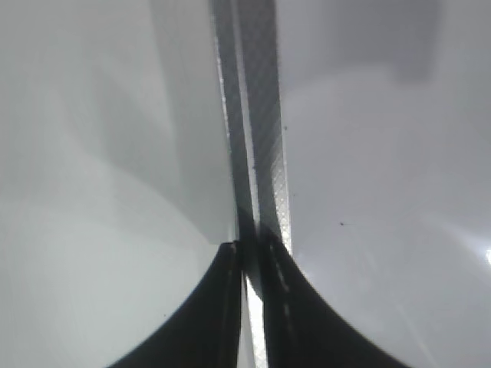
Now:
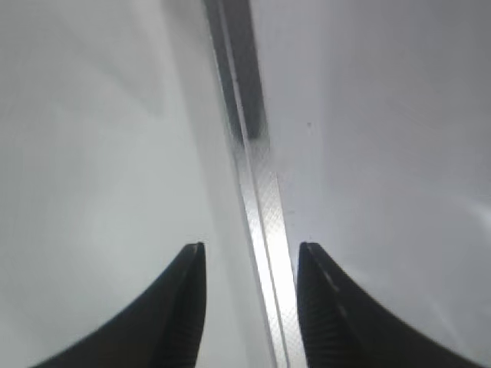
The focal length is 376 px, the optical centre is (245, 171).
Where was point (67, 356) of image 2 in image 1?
on the gripper
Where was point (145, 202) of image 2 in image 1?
[123, 292]
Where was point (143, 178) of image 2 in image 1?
[122, 263]
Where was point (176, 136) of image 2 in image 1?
[166, 216]
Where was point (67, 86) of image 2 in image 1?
[26, 153]
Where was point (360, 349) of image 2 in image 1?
on the gripper
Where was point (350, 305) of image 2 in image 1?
on the gripper
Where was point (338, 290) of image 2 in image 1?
on the gripper
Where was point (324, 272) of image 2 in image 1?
on the gripper
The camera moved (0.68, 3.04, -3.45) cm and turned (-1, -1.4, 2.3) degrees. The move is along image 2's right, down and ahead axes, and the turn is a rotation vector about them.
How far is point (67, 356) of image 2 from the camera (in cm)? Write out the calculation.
Same point in image 1: it moves with the camera, so can't triangulate
Depth by eye ≈ 6.3 cm
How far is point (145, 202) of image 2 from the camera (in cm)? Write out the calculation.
Same point in image 1: (123, 292)
Lens distortion: small
With the camera's turn undone = (123, 292) rotated by (1, 1.4, -2.3) degrees = (138, 288)
Parallax in y = 288 − 202 = 86 px
Pixels from centre = 288 − 171 = 117 px
Depth = (focal length × move down − pixels from centre × move ahead) ÷ parallax = (376 × 3.04 − 117 × (-3.45)) ÷ 86 = (1143.04 − (-403.65)) ÷ 86 = 1546.69 ÷ 86 = 18.0 cm
